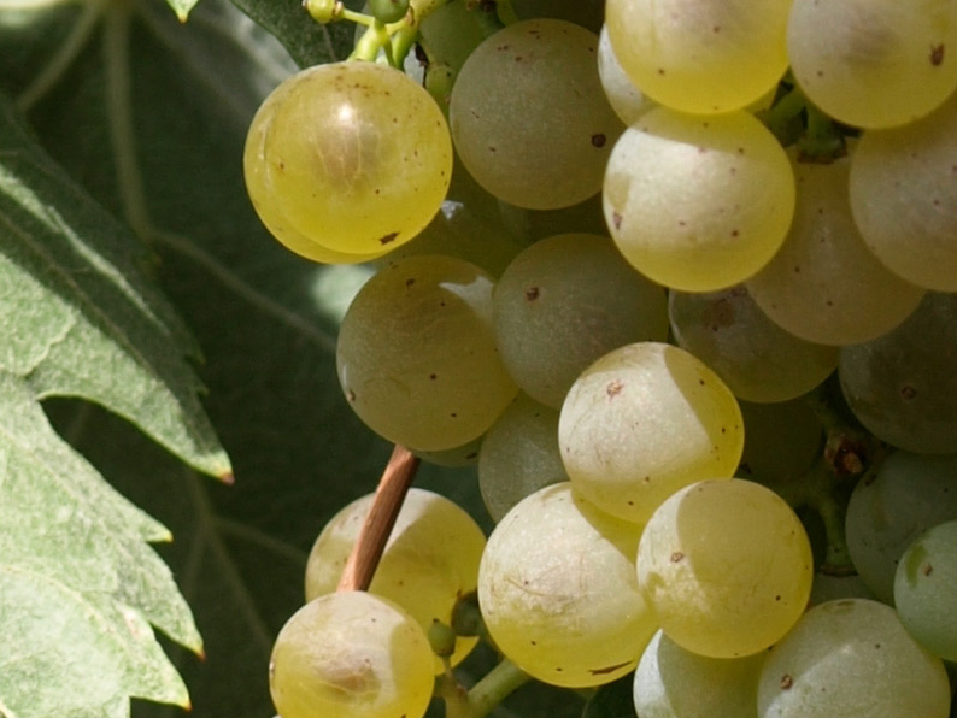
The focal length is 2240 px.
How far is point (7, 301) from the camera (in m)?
0.22
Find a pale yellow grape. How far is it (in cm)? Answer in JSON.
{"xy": [956, 193], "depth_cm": 13.9}
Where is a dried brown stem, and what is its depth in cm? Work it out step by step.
Position in the image: (379, 522)
Edge pixels: (348, 590), (407, 451)
Apparent size = sqrt((407 - 348)^2 + (590 - 451)^2) = 151 px
Real size: about 1.3 cm
Depth = focal length * real size / apparent size = 2240 * 1.3 / 151 = 19.3 cm
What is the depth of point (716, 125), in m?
0.15
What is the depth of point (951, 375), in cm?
15.9
